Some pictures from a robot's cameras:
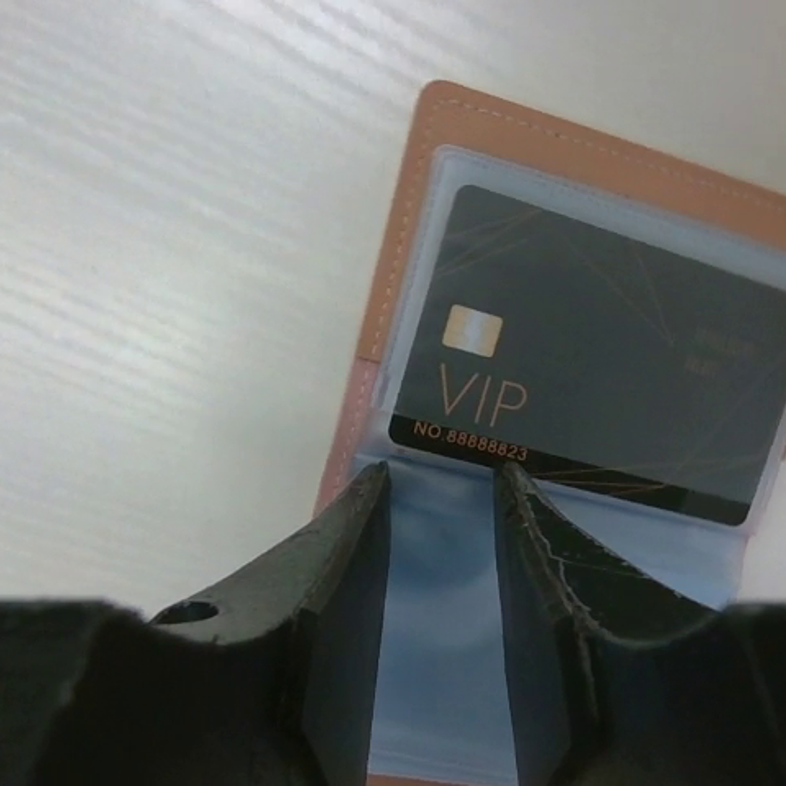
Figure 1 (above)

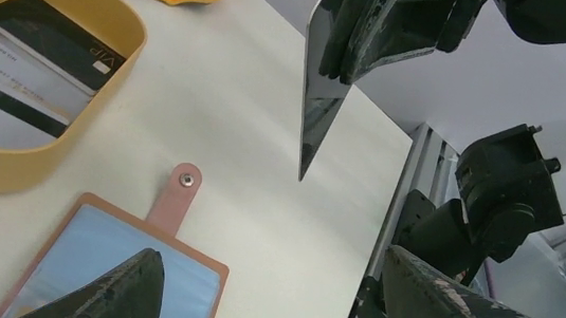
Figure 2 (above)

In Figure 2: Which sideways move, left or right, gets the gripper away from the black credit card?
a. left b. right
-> b
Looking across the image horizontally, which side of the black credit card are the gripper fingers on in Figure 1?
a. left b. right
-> a
